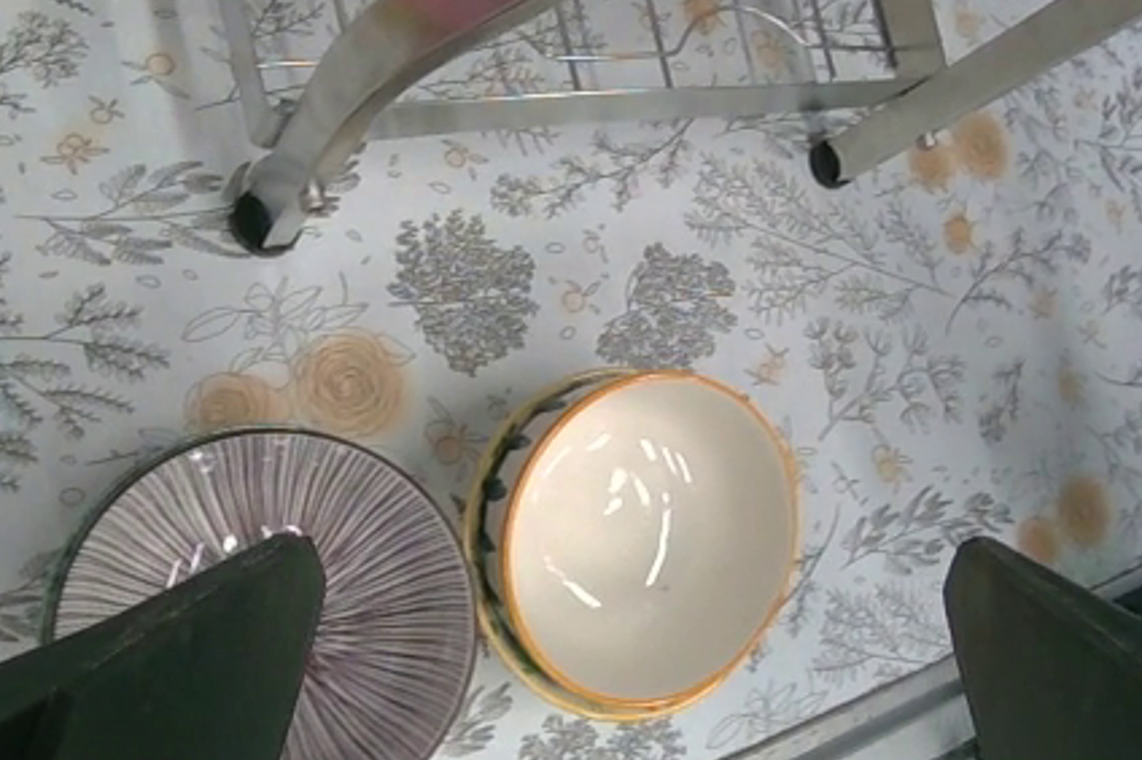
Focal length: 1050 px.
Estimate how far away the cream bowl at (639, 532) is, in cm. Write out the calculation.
Actual size ~ 11.0 cm
Edges: (639, 375), (639, 704)
Apparent size = 704 - 375 = 329 px
Depth = focal length * actual size / apparent size = 1050 * 11.0 / 329 = 35.1 cm
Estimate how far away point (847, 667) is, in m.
0.469
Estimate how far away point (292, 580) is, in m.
0.140
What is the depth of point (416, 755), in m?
0.303
